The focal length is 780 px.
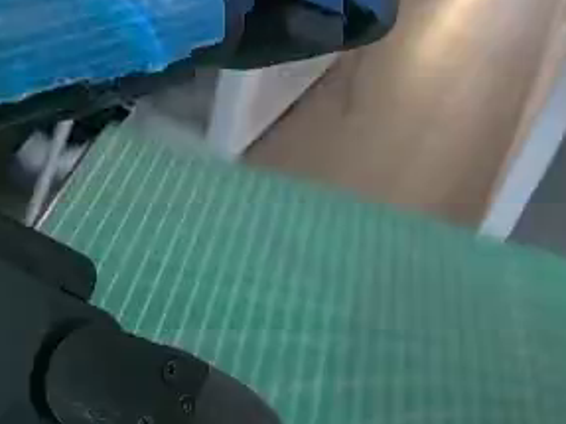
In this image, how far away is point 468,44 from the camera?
232.6cm

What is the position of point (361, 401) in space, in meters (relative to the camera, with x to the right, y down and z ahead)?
(0.035, 0.086, 0.346)

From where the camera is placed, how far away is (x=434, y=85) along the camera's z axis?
6.739 ft

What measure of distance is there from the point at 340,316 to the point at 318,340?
2.4 cm

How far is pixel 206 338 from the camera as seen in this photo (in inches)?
13.81

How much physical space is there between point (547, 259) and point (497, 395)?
136 millimetres

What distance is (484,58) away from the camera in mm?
2270

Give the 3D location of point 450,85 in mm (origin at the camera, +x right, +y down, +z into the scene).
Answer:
(436, -326, 2077)

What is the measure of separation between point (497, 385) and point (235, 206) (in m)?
0.171

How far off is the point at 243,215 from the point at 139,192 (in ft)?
0.195

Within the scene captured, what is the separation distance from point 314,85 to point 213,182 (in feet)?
4.830

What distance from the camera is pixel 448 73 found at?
83.88 inches

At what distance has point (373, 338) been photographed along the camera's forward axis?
0.381 meters

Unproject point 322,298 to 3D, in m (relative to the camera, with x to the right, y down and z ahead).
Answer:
(0.020, 0.045, 0.396)

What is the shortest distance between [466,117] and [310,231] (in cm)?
159.3

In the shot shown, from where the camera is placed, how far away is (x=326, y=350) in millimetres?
366

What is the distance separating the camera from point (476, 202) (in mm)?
1659

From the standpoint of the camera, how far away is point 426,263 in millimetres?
444
